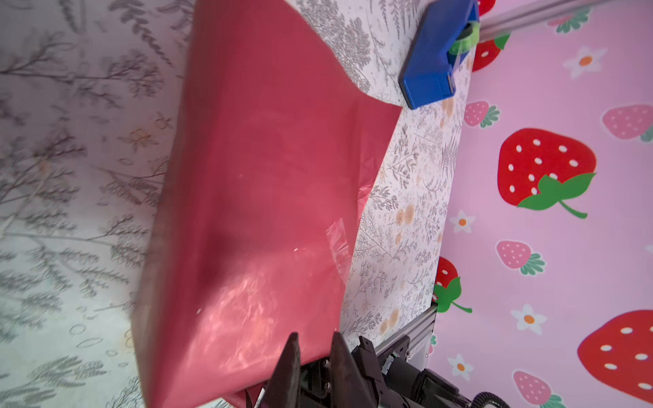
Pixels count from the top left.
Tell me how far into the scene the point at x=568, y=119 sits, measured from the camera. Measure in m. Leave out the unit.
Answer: 0.519
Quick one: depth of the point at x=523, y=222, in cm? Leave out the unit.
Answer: 56.4
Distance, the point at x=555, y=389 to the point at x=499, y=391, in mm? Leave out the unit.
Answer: 114
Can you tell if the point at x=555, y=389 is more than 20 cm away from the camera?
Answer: Yes
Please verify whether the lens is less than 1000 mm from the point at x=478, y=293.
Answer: Yes
